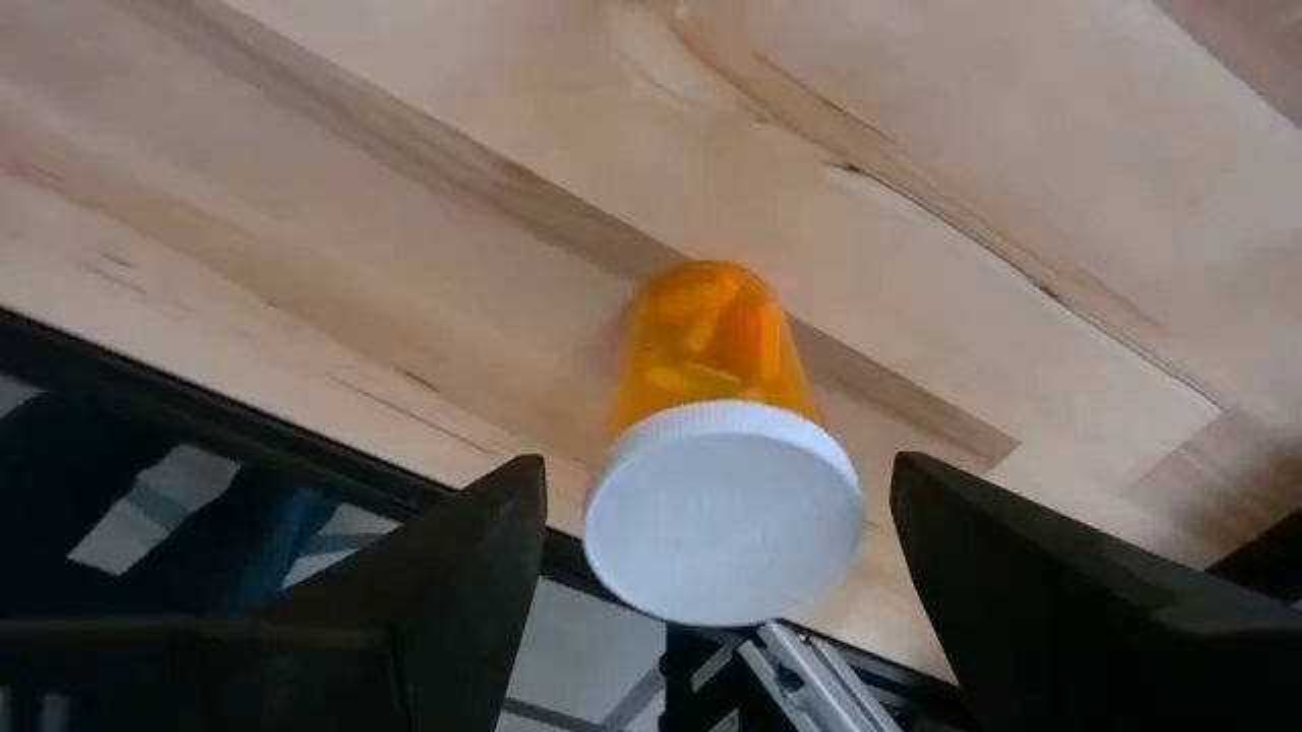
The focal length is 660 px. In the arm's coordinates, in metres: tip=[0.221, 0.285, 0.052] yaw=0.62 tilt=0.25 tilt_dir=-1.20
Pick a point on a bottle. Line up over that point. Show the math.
Bottle: pixel (717, 472)
Going straight down, the gripper lands at: (727, 477)
Error right in the image ~ -0.002 m
Error up in the image ~ 0.004 m
Image right, in the arm's axes = (cos(yaw), sin(yaw)) = (cos(0.62), sin(0.62)) = (0.814, 0.581)
Image up, in the arm's axes = (-sin(yaw), cos(yaw)) = (-0.581, 0.814)
Move = error right * image right + error up * image up = -0.002 * (0.814, 0.581) + 0.004 * (-0.581, 0.814) = (-0.004, 0.002) m
Goal = tip + move = (0.221, 0.285) + (-0.004, 0.002) = (0.217, 0.287) m
Distance to move = sqrt((-0.004)**2 + 0.002**2) = 0.004 m
Lined up before the move (within 0.02 m)? 0.004 < 0.02, so yes
